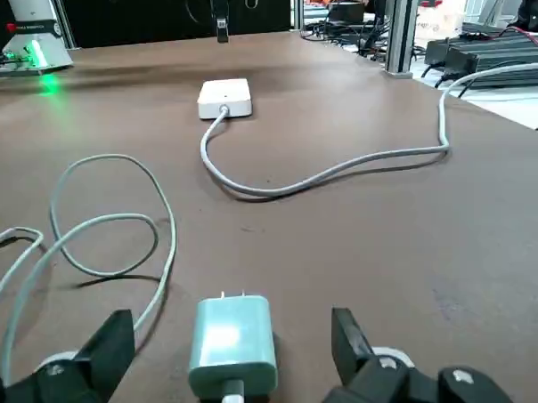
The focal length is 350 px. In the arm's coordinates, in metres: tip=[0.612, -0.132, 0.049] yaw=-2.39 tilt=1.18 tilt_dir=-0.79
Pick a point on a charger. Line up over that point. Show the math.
Charger: pixel (234, 346)
Spot straight below the gripper: (239, 344)
Error right in the picture ≈ -0.002 m
Error up in the picture ≈ -0.001 m
Picture right, in the arm's axes = (cos(yaw), sin(yaw)) = (cos(-2.39), sin(-2.39)) = (-0.731, -0.683)
Picture up, in the arm's axes = (-sin(yaw), cos(yaw)) = (0.683, -0.731)
Move = error right × picture right + error up × picture up = -0.002 × (-0.731, -0.683) + (-0.001) × (0.683, -0.731) = (0.001, 0.002) m
New position = tip + move = (0.612, -0.132) + (0.001, 0.002) = (0.613, -0.130) m
Length of the move = √(0.001² + 0.002²) = 0.002 m
Lined up before the move (within 0.02 m)? 0.002 < 0.02, so yes
